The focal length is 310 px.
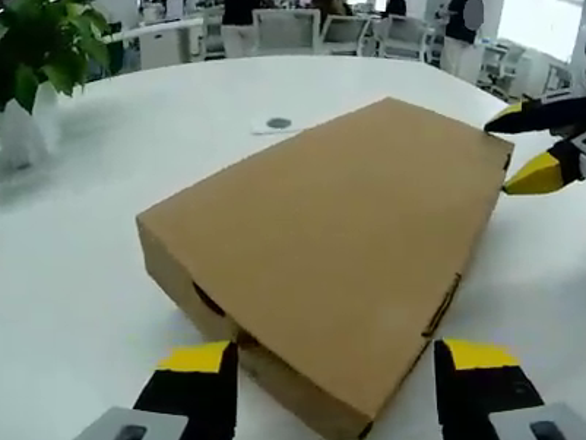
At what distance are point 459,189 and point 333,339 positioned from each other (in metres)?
0.137

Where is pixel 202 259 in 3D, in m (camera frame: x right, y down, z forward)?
(-0.040, 0.017, 0.130)

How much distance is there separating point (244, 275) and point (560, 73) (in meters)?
5.330

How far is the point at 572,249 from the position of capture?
25.2 cm

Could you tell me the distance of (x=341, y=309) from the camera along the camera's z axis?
0.364ft

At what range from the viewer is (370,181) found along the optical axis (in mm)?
181

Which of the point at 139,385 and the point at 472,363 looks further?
the point at 139,385

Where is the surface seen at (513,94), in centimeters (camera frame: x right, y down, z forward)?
(333.6, -194.4, 357.2)

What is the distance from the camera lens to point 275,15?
173.3 centimetres

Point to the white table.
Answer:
[35, 298]

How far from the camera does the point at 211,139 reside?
1.414 ft

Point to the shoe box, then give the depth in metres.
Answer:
(335,247), 0.135 metres

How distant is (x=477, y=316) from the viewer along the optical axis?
206 mm

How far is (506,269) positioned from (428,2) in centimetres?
721.5

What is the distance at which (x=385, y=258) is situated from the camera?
130mm

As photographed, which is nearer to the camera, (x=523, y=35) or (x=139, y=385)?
(x=139, y=385)

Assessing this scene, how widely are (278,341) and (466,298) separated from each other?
0.190m

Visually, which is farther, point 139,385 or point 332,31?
point 332,31

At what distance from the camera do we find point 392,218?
0.155 m
